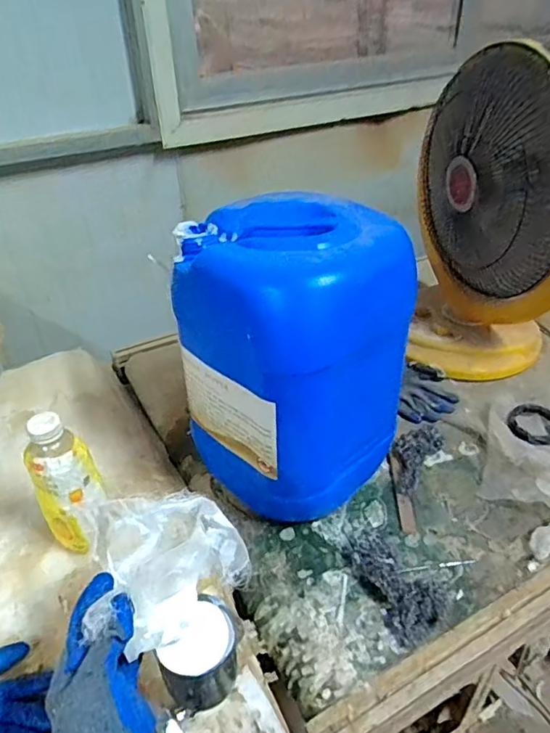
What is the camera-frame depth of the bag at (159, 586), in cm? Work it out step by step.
Opposite edges: (103, 501), (151, 651)
Physical size across the view ≈ 15.0 cm
Size in the image = √((151 − 103)² + (651 − 501)²) = 157 px
Focal length ≈ 530 px
Distance from the camera = focal length × physical size / size in the image = 530 × 15.0 / 157 = 50.6 cm
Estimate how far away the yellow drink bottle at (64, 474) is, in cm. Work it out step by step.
Opposite edges: (39, 413), (87, 552)
Physical size across the view ≈ 19.7 cm
Size in the image = √((87 − 39)² + (552 − 413)²) = 147 px
Distance from the camera = focal length × physical size / size in the image = 530 × 19.7 / 147 = 71.0 cm
